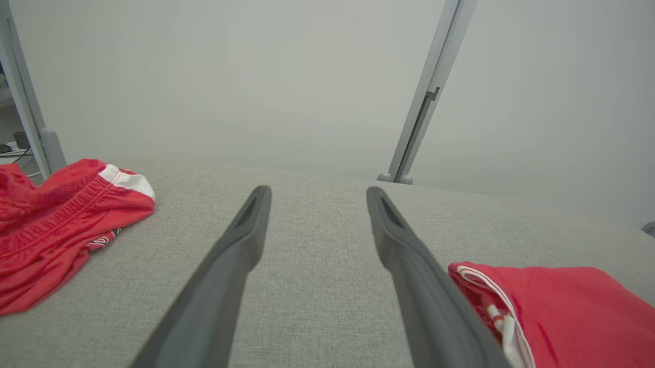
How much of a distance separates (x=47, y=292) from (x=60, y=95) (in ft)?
2.289

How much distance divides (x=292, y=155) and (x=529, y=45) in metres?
0.655

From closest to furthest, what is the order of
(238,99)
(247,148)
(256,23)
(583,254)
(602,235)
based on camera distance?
(583,254)
(602,235)
(256,23)
(238,99)
(247,148)

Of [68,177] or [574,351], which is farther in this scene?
[68,177]

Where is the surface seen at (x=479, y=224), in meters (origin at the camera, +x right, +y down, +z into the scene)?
(0.220, 0.068, 0.360)

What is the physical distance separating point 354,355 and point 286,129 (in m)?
0.575

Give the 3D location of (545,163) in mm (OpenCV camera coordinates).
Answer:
(670, -44, 749)

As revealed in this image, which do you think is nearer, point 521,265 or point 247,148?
point 521,265

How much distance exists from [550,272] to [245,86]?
0.655 m

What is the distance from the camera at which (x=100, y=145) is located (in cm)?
68.8

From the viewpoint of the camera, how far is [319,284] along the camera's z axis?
0.230m

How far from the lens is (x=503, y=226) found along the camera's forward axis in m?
0.367

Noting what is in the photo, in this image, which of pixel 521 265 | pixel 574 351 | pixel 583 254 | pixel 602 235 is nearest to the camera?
pixel 574 351

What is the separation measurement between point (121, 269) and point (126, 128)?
615 millimetres

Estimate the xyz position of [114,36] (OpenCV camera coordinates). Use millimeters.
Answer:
(-481, -321, 548)

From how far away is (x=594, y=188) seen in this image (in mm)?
800

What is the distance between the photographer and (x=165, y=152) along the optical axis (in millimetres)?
703

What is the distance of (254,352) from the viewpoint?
17.6 centimetres

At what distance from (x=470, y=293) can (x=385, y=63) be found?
1.759 ft

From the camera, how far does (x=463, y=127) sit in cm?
68.9

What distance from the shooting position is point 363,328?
0.201 m

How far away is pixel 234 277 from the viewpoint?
6.9 centimetres

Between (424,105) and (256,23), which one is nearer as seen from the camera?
(256,23)
